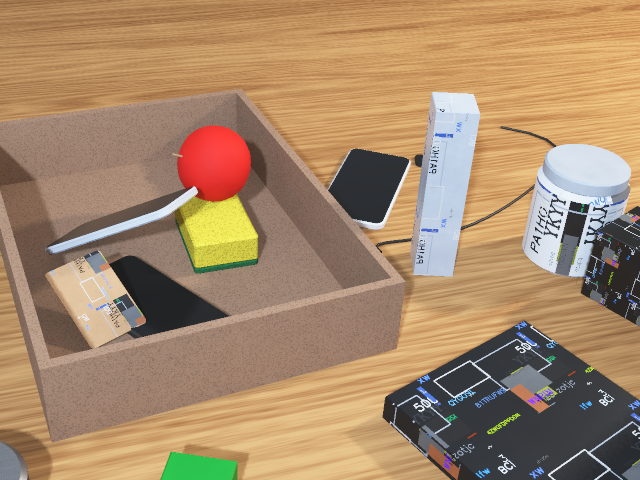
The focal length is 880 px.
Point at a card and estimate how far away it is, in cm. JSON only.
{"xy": [95, 299], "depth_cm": 78.0}
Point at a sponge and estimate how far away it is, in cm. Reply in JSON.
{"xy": [217, 234], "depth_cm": 85.2}
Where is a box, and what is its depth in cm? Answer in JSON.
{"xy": [443, 182], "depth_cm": 81.7}
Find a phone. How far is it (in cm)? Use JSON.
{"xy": [369, 186], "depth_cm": 99.9}
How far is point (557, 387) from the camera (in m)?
0.721
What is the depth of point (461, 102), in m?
0.793
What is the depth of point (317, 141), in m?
1.099
